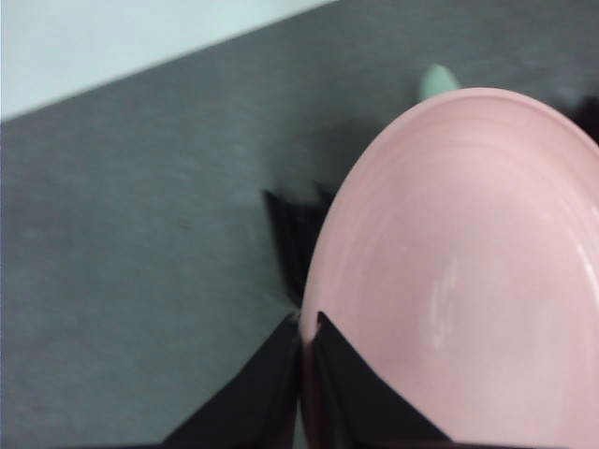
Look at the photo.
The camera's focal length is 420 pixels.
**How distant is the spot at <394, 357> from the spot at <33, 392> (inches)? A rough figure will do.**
20 in

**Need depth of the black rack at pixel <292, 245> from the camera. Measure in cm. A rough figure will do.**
48 cm

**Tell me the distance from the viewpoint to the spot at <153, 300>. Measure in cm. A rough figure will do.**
52 cm

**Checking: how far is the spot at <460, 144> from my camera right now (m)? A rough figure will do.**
0.19 m

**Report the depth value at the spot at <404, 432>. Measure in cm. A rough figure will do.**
7 cm

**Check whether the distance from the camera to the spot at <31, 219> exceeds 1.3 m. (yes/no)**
no

